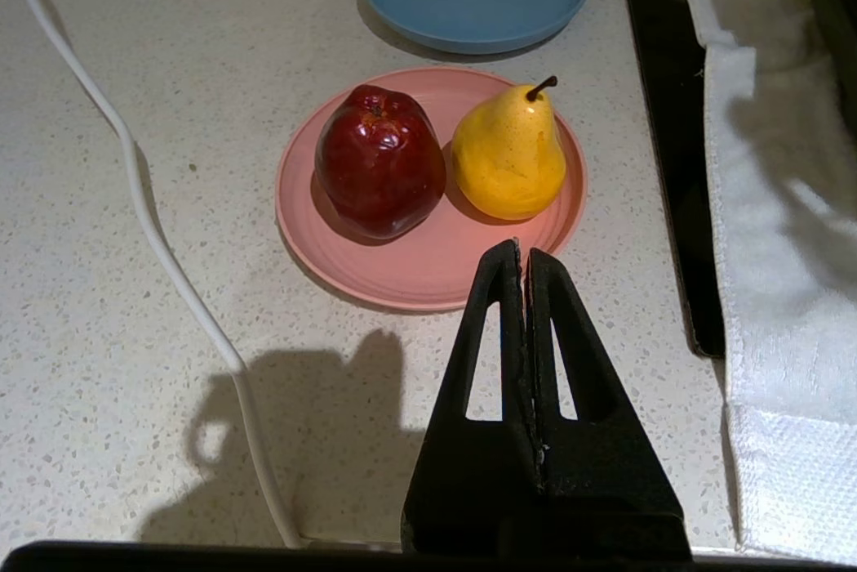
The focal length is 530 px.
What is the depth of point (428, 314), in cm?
30.9
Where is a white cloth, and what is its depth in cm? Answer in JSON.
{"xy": [853, 299], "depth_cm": 30.9}
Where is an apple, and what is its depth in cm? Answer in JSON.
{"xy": [378, 154], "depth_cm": 26.7}
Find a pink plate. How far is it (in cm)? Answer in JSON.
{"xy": [410, 272], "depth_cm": 31.5}
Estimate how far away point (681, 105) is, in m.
0.397
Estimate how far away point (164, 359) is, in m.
0.290
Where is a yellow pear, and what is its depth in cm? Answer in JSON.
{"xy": [508, 158], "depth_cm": 28.8}
